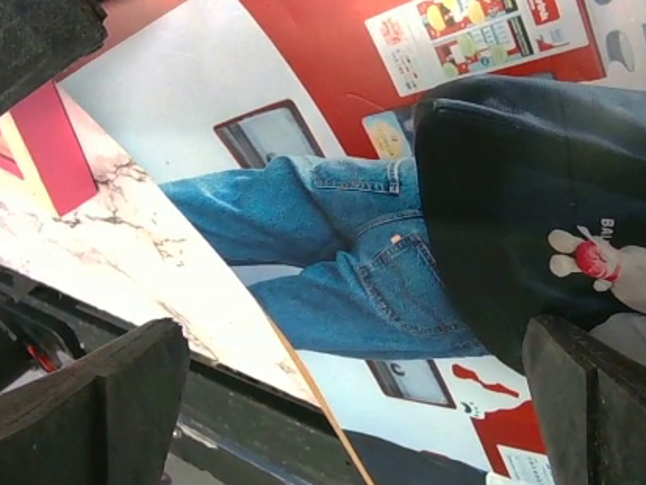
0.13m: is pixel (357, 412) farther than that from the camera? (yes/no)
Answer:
Yes
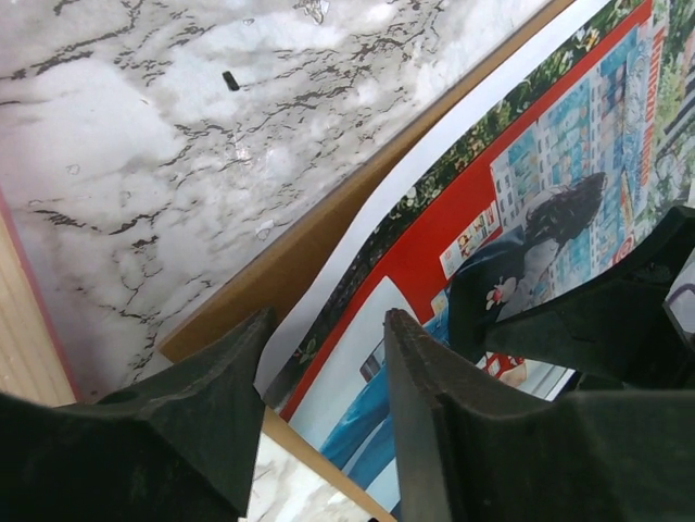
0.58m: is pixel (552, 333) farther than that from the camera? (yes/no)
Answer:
No
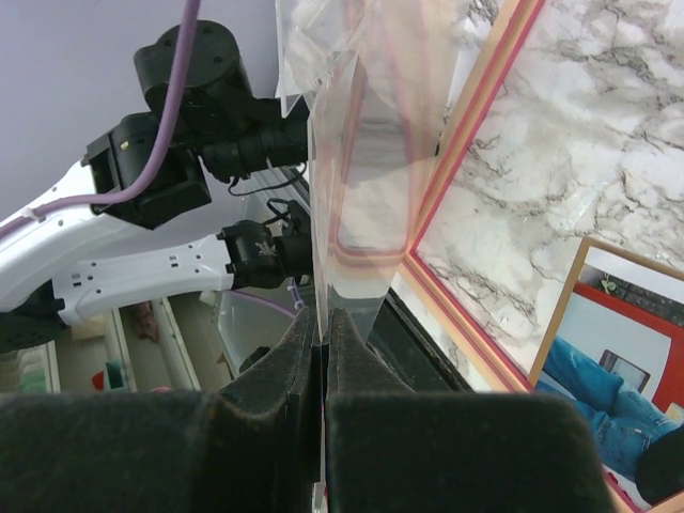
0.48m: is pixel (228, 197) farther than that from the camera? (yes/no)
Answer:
Yes
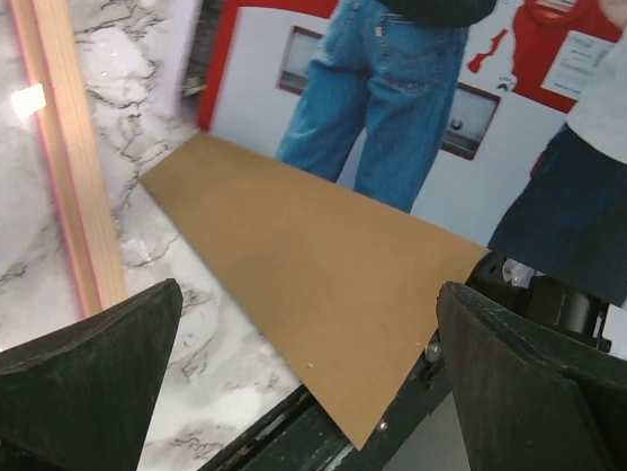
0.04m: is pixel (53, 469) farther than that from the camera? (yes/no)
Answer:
Yes
